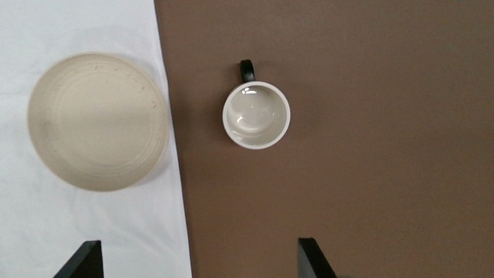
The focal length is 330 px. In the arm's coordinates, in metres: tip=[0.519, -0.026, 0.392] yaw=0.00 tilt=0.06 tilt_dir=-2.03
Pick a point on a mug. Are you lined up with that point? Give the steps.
Mug: pixel (257, 110)
Spot straight below the gripper: (219, 119)
Offset right in the picture ≈ 0.062 m
Offset up in the picture ≈ 0.015 m
Picture right, in the arm's axes = (cos(yaw), sin(yaw)) = (cos(0.00), sin(0.00)) = (1.000, 0.000)
Picture up, in the arm's axes = (-sin(yaw), cos(yaw)) = (0.000, 1.000)
Move = offset right · picture right + offset up · picture up = 0.062 · (1.000, 0.000) + 0.015 · (0.000, 1.000) = (0.062, 0.015) m
Goal = tip + move = (0.519, -0.026) + (0.062, 0.015) = (0.581, -0.011) m
Length of the move = √(0.062² + 0.015²) = 0.064 m
Lined up (within 0.02 m)? 0.064 ≥ 0.02, so no
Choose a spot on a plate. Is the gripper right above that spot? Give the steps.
Plate: pixel (98, 122)
Spot straight below the gripper: (219, 119)
Offset right in the picture ≈ -0.199 m
Offset up in the picture ≈ -0.001 m
Picture right, in the arm's axes = (cos(yaw), sin(yaw)) = (cos(0.00), sin(0.00)) = (1.000, 0.000)
Picture up, in the arm's axes = (-sin(yaw), cos(yaw)) = (0.000, 1.000)
Move = offset right · picture right + offset up · picture up = -0.199 · (1.000, 0.000) + (-0.001) · (0.000, 1.000) = (-0.199, -0.001) m
Goal = tip + move = (0.519, -0.026) + (-0.199, -0.001) = (0.320, -0.027) m
Length of the move = √((-0.199)² + (-0.001)²) = 0.199 m
Lined up (within 0.02 m)? 0.199 ≥ 0.02, so no
